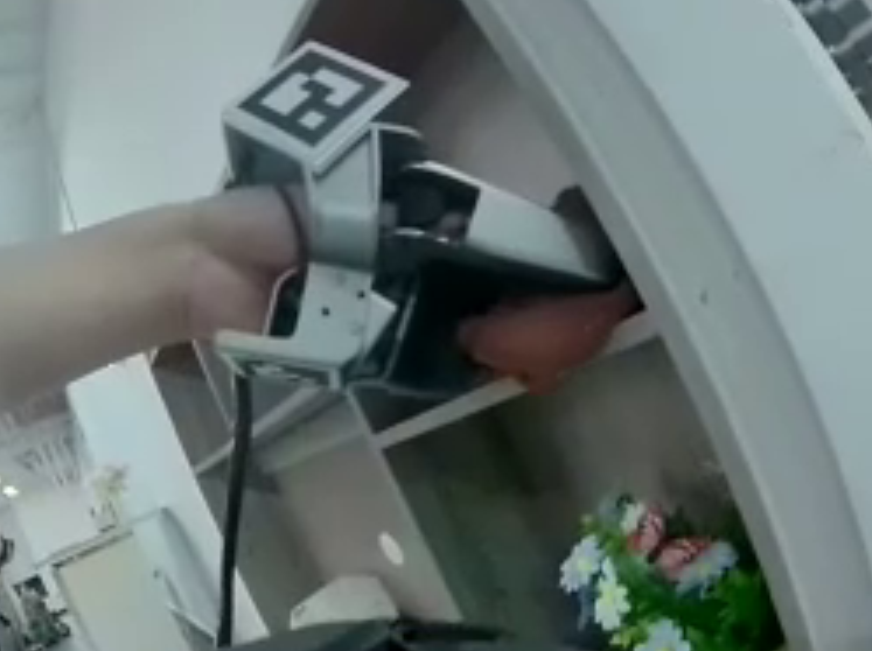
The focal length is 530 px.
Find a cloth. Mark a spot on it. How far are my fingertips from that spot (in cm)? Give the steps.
Where the fingertips would meet: pixel (356, 606), depth ≈ 10.7 cm
Cloth: pixel (565, 330), depth ≈ 22.4 cm
Ahead = object depth - fingertip depth = 22.4 - 10.7 = 11.7 cm
Right of the fingertips ≈ 8.4 cm
Down from the fingertips ≈ -6.5 cm
Straight-line distance = sqrt(ahead^2 + right^2 + down^2) = sqrt(11.7^2 + 8.4^2 + (-6.5)^2) = 15.8 cm
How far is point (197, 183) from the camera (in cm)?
89.9
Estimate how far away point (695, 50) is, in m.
0.274
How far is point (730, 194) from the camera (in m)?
0.286
